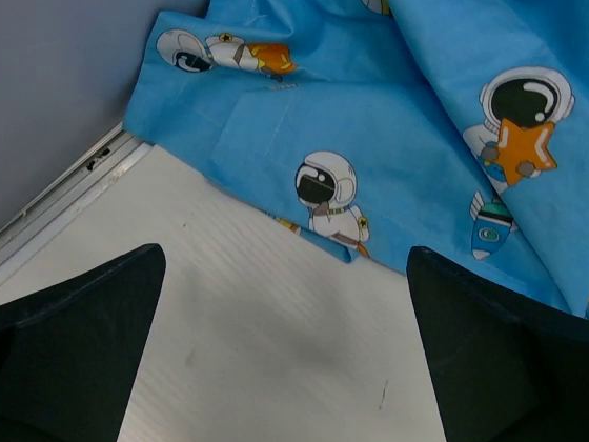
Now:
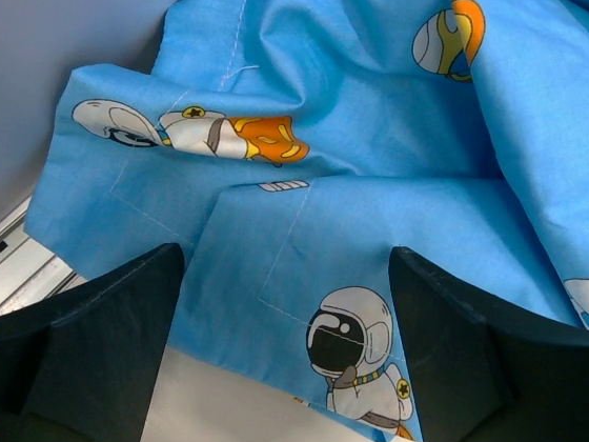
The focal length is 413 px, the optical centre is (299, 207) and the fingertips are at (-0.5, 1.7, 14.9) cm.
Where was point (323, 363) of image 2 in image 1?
[306, 197]
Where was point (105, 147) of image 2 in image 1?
[173, 73]
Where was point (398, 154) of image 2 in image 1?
[361, 72]
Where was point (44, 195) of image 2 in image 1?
[134, 105]
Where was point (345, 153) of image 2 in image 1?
[323, 70]
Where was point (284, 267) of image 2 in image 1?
[281, 136]
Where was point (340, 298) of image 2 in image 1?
[318, 157]
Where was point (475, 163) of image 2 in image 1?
[416, 77]
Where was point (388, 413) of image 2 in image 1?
[351, 235]
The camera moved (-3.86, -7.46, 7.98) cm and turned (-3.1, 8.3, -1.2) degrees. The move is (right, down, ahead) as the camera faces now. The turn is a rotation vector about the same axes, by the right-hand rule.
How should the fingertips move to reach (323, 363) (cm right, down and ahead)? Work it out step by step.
Match in image 1: (306, 197)
Lens distortion: small
Corrected for the turn = (306, 197) rotated by (3.1, -8.3, 1.2) degrees = (246, 174)
Disparity in y = 174 - 363 = -189 px
Pixels from centre = 174 - 207 = -33 px
Depth = (focal length * move down - pixels from centre * move ahead) / disparity = (413 * (-7.46) - (-33) * 7.98) / (-189) = (-3080.98 - (-263.34)) / (-189) = -2817.64 / (-189) = 14.9 cm
Right of the camera = (x - centre x) * depth / focal length = (323 - 299) * 14.9 / 413 = 0.9 cm
Down from the camera = (y - centre y) * depth / focal length = (363 - 207) * 14.9 / 413 = 5.6 cm
Offset = (right, down, depth) - fingertips = (0.9, 5.6, 14.9) - (-0.5, 1.7, 14.9) = (1.4, 3.9, 0.0) cm
Between the fingers? no
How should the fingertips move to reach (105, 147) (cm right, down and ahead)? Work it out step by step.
Match in image 1: (173, 73)
Lens distortion: small
Corrected for the turn = (173, 73) rotated by (3.1, -8.3, 1.2) degrees = (104, 36)
Disparity in y = 36 - 147 = -111 px
Pixels from centre = 36 - 207 = -171 px
Depth = (focal length * move down - pixels from centre * move ahead) / disparity = (413 * (-7.46) - (-171) * 7.98) / (-111) = (-3080.98 - (-1364.58)) / (-111) = -1716.4 / (-111) = 15.5 cm
Right of the camera = (x - centre x) * depth / focal length = (105 - 299) * 15.5 / 413 = -7.3 cm
Down from the camera = (y - centre y) * depth / focal length = (147 - 207) * 15.5 / 413 = -2.3 cm
Offset = (right, down, depth) - fingertips = (-7.3, -2.3, 15.5) - (-0.5, 1.7, 14.9) = (-6.8, -4.0, 0.6) cm
Between the fingers? no
